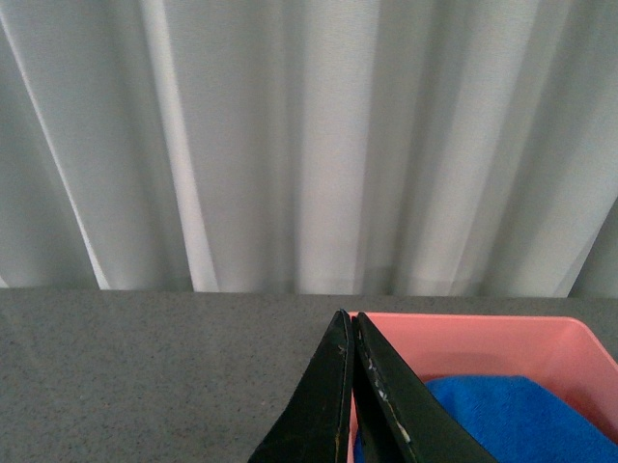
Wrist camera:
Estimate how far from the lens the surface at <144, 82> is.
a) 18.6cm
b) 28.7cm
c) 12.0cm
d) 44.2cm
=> d) 44.2cm
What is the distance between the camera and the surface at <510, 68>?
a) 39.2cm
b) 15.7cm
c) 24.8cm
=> a) 39.2cm
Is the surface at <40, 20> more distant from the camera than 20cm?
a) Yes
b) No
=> a) Yes
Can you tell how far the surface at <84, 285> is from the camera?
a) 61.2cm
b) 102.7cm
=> a) 61.2cm
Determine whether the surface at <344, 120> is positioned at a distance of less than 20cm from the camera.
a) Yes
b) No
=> b) No
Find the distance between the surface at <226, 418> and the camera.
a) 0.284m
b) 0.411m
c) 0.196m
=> b) 0.411m
